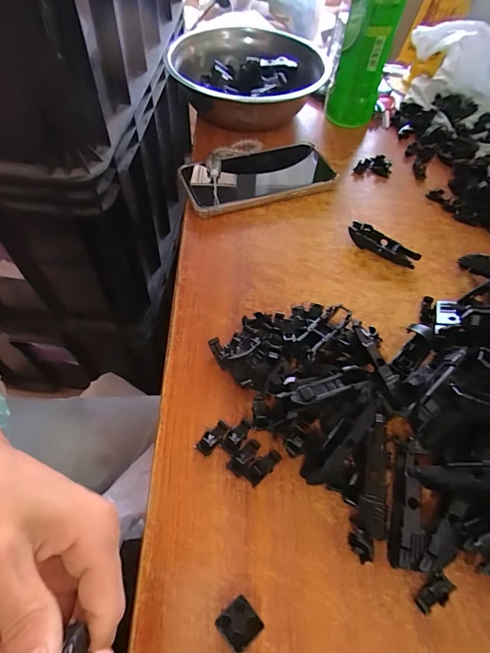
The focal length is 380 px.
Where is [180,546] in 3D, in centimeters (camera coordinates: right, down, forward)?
(-3.9, 13.4, 23.3)

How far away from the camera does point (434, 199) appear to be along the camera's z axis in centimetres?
42.7

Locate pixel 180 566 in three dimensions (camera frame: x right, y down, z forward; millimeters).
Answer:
(-38, 143, 227)

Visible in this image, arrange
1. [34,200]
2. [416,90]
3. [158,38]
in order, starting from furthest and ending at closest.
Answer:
[158,38] → [416,90] → [34,200]

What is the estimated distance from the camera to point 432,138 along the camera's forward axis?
48.2cm

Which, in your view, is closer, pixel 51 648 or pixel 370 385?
pixel 51 648

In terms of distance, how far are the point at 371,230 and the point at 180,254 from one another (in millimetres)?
191

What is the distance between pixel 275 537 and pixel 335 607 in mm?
48

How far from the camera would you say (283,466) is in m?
0.262

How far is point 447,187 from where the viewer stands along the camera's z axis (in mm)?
442

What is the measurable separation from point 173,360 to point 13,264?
386mm

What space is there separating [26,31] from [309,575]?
45.1 centimetres

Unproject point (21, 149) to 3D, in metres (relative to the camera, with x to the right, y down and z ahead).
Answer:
(-0.228, -0.180, 0.391)

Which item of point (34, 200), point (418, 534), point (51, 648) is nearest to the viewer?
point (51, 648)

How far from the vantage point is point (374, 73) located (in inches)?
17.73

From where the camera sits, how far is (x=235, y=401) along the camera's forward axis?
0.288m

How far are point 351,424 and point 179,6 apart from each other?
2.600 ft

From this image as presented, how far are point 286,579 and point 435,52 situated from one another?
60.8 cm

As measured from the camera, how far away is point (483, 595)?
0.740 ft

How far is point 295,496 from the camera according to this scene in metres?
0.253

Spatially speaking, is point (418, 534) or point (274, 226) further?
point (274, 226)

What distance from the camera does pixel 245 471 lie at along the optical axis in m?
0.256

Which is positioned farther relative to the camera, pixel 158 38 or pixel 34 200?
pixel 158 38
